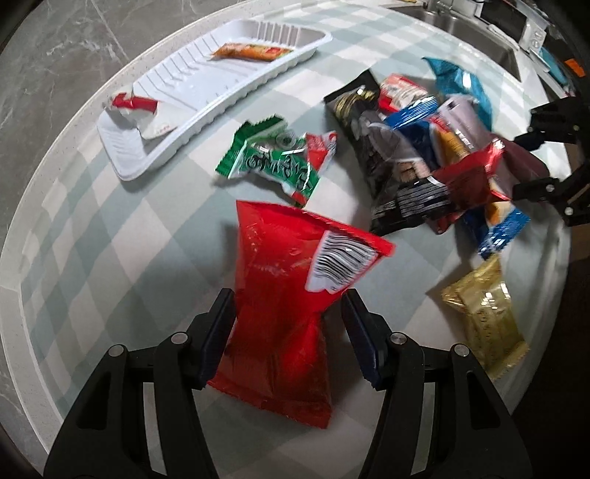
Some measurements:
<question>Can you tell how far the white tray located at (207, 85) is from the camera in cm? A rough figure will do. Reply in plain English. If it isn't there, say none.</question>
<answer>22 centimetres from the camera.</answer>
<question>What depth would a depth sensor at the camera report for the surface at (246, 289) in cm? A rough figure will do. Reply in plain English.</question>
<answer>Roughly 11 centimetres.</answer>
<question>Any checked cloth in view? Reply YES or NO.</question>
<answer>YES</answer>
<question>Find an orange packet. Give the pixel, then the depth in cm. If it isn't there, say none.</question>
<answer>(253, 51), 23 centimetres</answer>
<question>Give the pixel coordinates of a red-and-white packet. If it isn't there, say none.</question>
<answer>(142, 112)</answer>
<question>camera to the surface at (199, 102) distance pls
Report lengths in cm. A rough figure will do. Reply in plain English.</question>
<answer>Approximately 21 centimetres.</answer>
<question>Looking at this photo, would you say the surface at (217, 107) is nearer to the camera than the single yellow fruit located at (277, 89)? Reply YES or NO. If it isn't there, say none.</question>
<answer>none</answer>
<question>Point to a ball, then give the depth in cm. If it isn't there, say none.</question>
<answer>none</answer>
